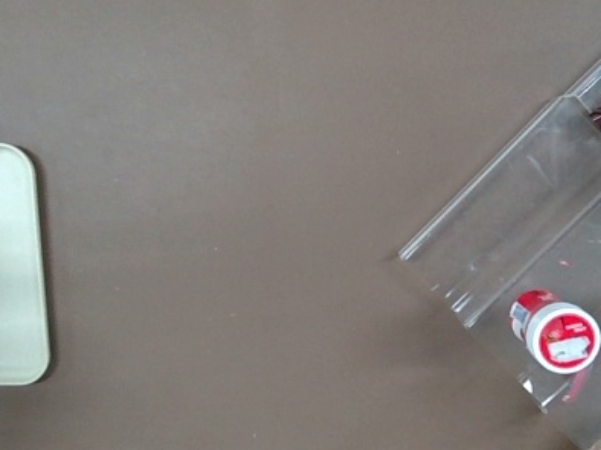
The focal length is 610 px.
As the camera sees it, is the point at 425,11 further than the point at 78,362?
No

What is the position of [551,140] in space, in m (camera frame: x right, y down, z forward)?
(0.242, -0.082, 0.569)

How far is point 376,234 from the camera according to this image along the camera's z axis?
0.602 metres

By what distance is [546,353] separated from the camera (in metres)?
0.413

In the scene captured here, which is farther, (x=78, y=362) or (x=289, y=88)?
(x=78, y=362)

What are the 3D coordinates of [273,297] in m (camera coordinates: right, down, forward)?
(-0.027, 0.074, 0.620)

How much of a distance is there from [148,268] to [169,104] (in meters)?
0.167

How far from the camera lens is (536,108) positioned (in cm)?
57.1

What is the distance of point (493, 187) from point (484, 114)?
71mm

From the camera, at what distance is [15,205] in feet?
2.104

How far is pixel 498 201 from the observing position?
1.908 ft

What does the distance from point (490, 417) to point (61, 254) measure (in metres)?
0.472

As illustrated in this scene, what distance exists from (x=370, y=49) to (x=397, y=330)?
0.919ft

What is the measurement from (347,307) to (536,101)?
0.902ft

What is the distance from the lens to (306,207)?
60.8 centimetres

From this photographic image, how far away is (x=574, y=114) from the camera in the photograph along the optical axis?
1.847ft

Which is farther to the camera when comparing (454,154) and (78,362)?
(78,362)

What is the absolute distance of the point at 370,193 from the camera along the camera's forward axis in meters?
0.599

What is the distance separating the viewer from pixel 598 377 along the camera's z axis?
1.832ft

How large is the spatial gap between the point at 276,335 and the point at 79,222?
0.751 feet

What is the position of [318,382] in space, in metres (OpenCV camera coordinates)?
(0.019, 0.164, 0.622)
